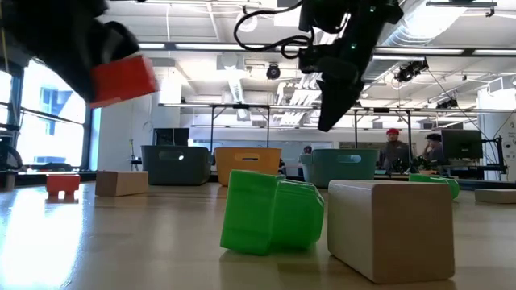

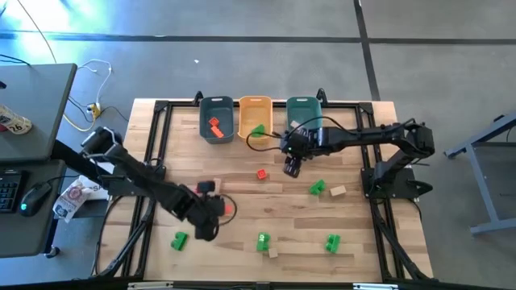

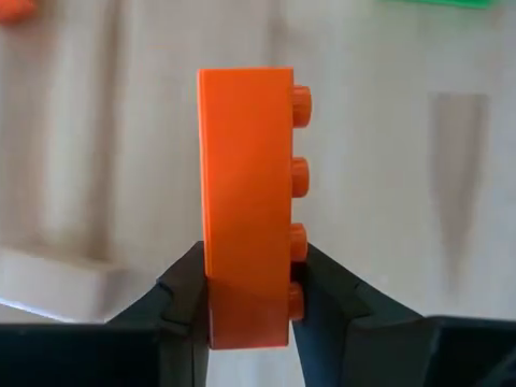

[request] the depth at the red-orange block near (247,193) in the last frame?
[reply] 8.0 centimetres from the camera.
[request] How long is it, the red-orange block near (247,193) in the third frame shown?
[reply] It's 6.6 centimetres long.
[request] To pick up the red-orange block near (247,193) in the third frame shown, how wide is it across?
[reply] Probably around 2.1 centimetres.
